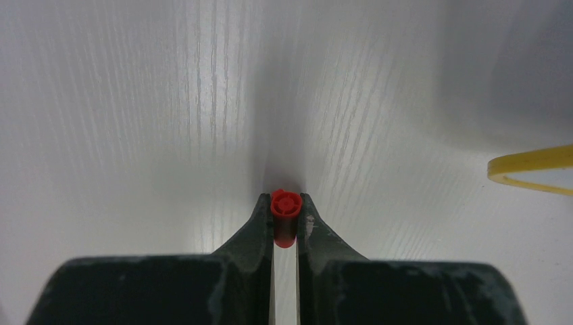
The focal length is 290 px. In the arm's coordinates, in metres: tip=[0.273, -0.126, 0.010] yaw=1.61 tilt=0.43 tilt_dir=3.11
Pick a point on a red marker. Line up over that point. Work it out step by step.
Red marker: pixel (287, 200)
Spot straight below the gripper: (287, 197)
Error right in the image ≈ -0.001 m
Error up in the image ≈ 0.012 m
Image right, in the arm's axes = (cos(yaw), sin(yaw)) = (cos(1.61), sin(1.61)) = (-0.039, 0.999)
Image up, in the arm's axes = (-sin(yaw), cos(yaw)) = (-0.999, -0.039)
Move = error right × image right + error up × image up = -0.001 × (-0.039, 0.999) + 0.012 × (-0.999, -0.039) = (-0.012, -0.001) m
New position = tip + move = (0.273, -0.126) + (-0.012, -0.001) = (0.261, -0.127) m
Distance to move = √((-0.012)² + (-0.001)²) = 0.012 m
Lined up to begin with (within 0.02 m)? 0.012 < 0.02, so yes
